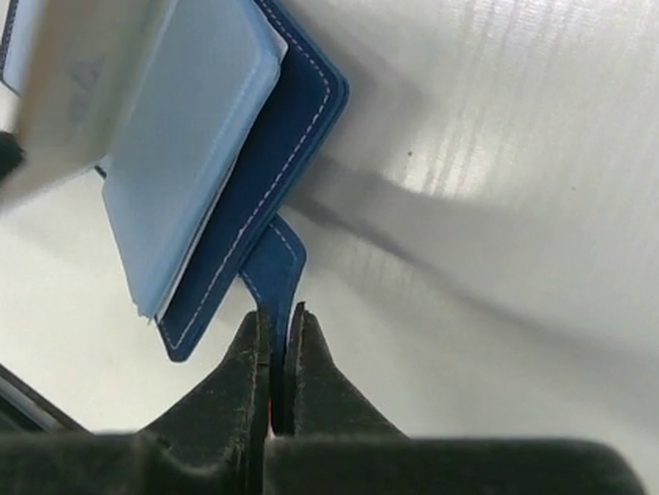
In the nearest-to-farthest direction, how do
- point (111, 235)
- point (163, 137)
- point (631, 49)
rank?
point (631, 49)
point (163, 137)
point (111, 235)

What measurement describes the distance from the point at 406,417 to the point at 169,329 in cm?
7.8

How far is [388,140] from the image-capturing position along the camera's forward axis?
0.558ft

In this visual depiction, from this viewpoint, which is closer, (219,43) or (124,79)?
(219,43)

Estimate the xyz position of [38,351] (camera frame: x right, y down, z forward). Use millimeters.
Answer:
(-143, 51, 296)

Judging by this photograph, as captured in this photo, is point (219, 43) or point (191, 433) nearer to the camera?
point (191, 433)

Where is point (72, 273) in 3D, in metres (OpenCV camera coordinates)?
(-0.112, 0.011, 0.263)

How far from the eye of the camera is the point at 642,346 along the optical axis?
0.150m

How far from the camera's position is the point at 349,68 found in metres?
0.171

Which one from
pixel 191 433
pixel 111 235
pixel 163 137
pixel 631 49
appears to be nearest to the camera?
pixel 191 433

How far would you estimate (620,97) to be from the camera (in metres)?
0.139

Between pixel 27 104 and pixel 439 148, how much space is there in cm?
11.2

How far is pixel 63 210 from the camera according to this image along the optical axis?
10.06 inches

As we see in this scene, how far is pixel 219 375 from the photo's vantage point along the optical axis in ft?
0.336

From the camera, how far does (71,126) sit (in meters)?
0.182

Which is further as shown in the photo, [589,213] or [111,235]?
[111,235]

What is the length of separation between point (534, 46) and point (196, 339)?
4.76 inches

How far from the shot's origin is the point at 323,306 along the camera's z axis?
0.197 metres

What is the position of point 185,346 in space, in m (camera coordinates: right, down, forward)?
(-0.043, 0.030, 0.184)

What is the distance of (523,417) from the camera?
0.562 ft

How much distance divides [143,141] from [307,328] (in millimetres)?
92

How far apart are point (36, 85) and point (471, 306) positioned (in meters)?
0.133

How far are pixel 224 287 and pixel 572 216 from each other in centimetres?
9.2
